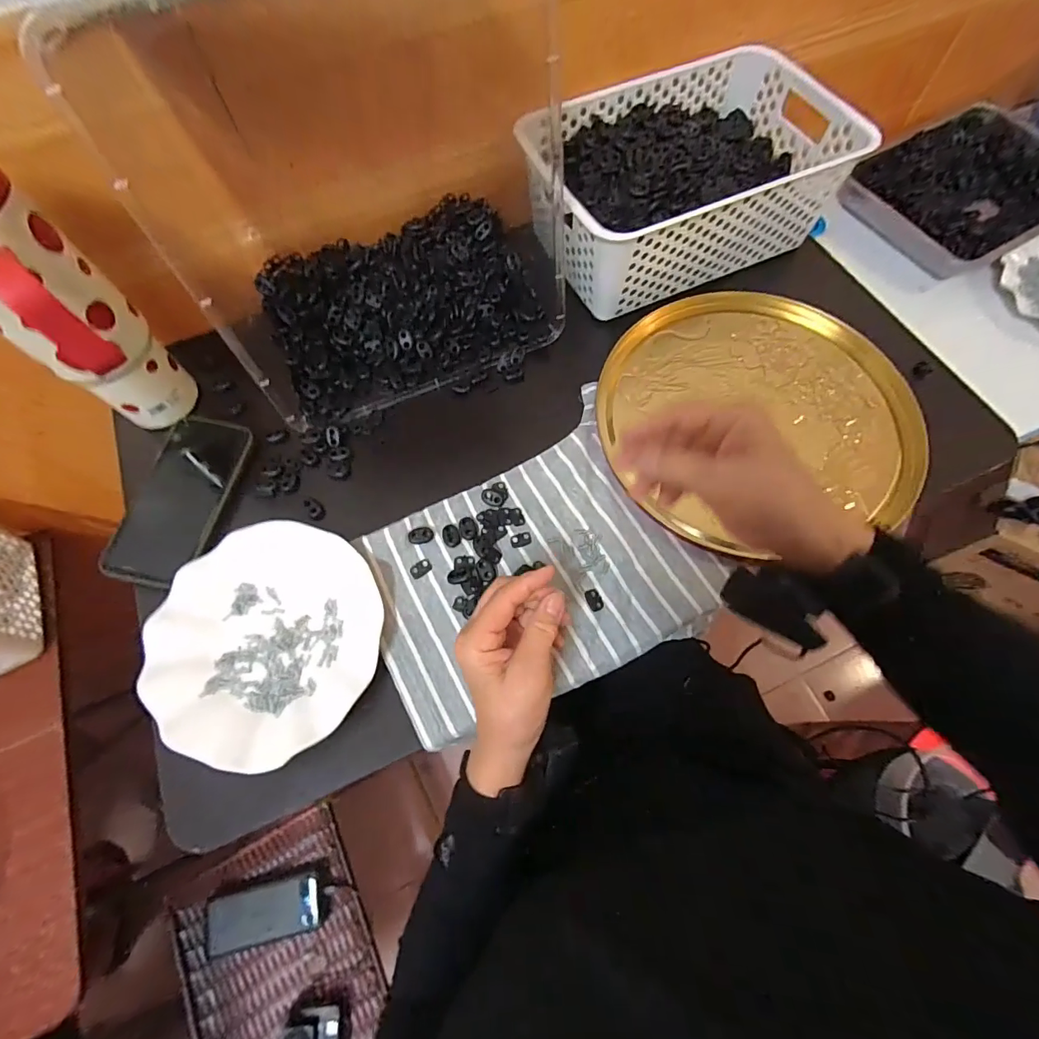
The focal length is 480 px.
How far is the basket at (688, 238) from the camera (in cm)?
51.3
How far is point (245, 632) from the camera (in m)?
0.370
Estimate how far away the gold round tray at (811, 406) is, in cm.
46.1
